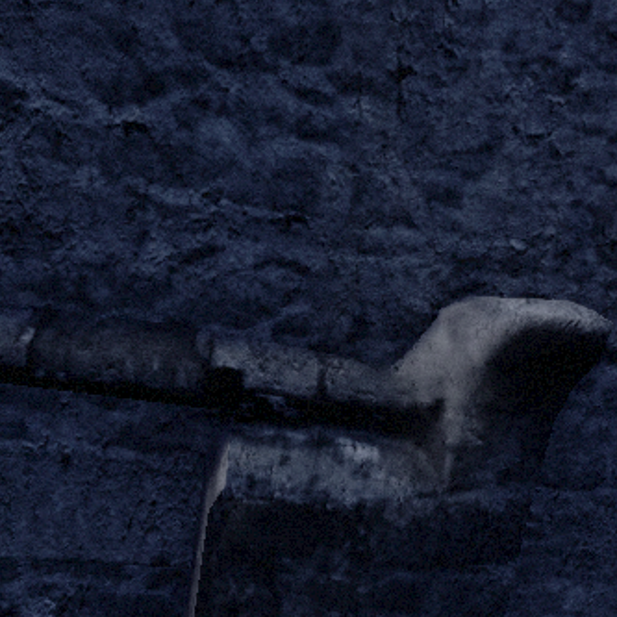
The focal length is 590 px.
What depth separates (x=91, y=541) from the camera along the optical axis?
2.25 m

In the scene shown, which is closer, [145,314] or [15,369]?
[15,369]

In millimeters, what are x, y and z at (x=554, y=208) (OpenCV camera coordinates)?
(989, -383, 2382)

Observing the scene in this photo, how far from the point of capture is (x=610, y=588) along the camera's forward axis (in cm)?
248

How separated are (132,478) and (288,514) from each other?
2.11ft

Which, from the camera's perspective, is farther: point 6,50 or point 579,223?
point 579,223

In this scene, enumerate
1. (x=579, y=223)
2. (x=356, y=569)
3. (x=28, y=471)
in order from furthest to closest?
(x=579, y=223) → (x=28, y=471) → (x=356, y=569)

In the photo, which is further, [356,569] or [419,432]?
[419,432]

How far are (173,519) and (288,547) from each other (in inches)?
20.7

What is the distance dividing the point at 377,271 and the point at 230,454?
891 millimetres

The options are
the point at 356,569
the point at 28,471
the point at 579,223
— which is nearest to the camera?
the point at 356,569

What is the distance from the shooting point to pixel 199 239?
2.28m

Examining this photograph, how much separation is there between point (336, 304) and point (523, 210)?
32.7 inches

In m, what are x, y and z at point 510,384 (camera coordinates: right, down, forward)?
(0.73, 0.28, 2.07)

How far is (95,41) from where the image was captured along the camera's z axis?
2.19 meters

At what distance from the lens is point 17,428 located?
86.5 inches

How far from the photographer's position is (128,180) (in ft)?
7.30

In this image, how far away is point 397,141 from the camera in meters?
2.32

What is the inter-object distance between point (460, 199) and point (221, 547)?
5.19 ft

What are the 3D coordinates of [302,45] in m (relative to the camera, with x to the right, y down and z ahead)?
(0.00, -0.89, 2.29)

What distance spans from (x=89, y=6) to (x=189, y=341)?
1104mm

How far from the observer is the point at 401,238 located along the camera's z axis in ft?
7.67

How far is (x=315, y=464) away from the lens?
2135 millimetres
